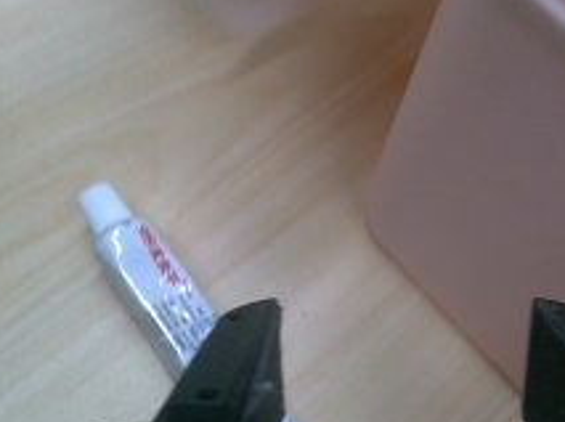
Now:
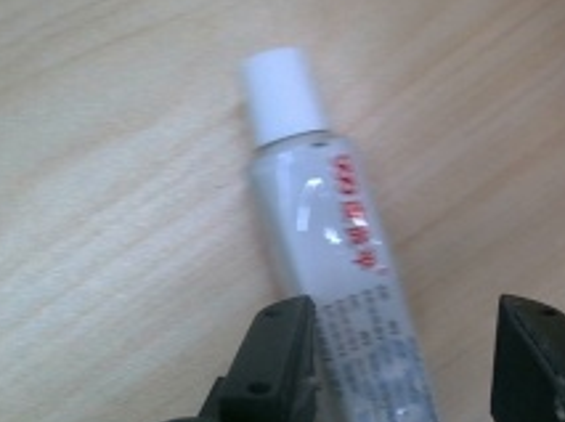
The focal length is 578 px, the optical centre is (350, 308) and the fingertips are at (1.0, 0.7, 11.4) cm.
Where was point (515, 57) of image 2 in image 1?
[272, 169]
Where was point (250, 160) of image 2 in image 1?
[95, 244]
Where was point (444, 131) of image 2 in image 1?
[230, 216]
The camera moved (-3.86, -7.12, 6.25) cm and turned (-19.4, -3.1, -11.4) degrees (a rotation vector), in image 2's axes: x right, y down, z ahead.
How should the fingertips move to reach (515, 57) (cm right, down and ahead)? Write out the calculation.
In image 1: (272, 169)
Lens distortion: small
With the camera's turn undone = (272, 169) rotated by (19.4, 3.1, 11.4) degrees = (349, -76)
Parallax in x = 349 - 515 = -166 px
Pixels from centre = 349 - 350 = -1 px
Depth = (focal length * move right - pixels from centre * move ahead) / parallax = (578 * (-3.86) - (-1) * 6.25) / (-166) = (-2231.08 - (-6.25)) / (-166) = -2224.83 / (-166) = 13.4 cm
Right of the camera = (x - centre x) * depth / focal length = (515 - 350) * 13.4 / 578 = 3.8 cm
Down from the camera = (y - centre y) * depth / focal length = (57 - 308) * 13.4 / 578 = -5.8 cm
From the fingertips = (right, down, depth) - fingertips = (3.8, -5.8, 13.4) - (1.0, 0.7, 11.4) = (2.8, -6.5, 2.0) cm
Would closing now pinch that exact spot? no
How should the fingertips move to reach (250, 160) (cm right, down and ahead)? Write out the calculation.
In image 1: (95, 244)
Lens distortion: small
With the camera's turn undone = (95, 244) rotated by (19.4, 3.1, 11.4) degrees = (144, -19)
Parallax in y = -19 - 160 = -179 px
Pixels from centre = -19 - 308 = -327 px
Depth = (focal length * move down - pixels from centre * move ahead) / parallax = (578 * (-7.12) - (-327) * 6.25) / (-179) = (-4115.36 - (-2043.75)) / (-179) = -2071.61 / (-179) = 11.6 cm
Right of the camera = (x - centre x) * depth / focal length = (250 - 350) * 11.6 / 578 = -2.0 cm
Down from the camera = (y - centre y) * depth / focal length = (160 - 308) * 11.6 / 578 = -3.0 cm
From the fingertips = (right, down, depth) - fingertips = (-2.0, -3.0, 11.6) - (1.0, 0.7, 11.4) = (-3.0, -3.7, 0.2) cm
Would closing now pinch that exact spot? no
